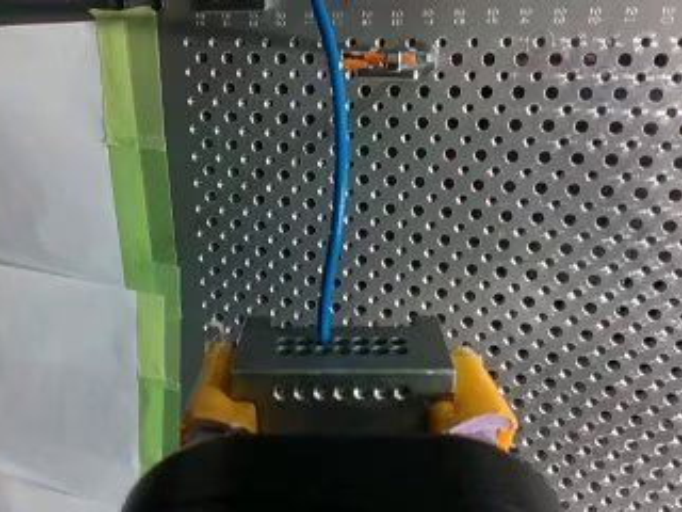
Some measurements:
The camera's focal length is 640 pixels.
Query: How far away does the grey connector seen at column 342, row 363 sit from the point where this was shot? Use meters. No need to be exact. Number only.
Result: 0.13
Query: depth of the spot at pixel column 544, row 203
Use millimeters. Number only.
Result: 429
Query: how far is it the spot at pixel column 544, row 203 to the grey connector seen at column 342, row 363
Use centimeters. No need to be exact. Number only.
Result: 34
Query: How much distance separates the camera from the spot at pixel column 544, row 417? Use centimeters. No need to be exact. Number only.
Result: 47
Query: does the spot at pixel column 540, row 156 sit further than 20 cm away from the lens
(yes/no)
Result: yes
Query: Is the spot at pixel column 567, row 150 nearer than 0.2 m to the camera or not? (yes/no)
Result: no
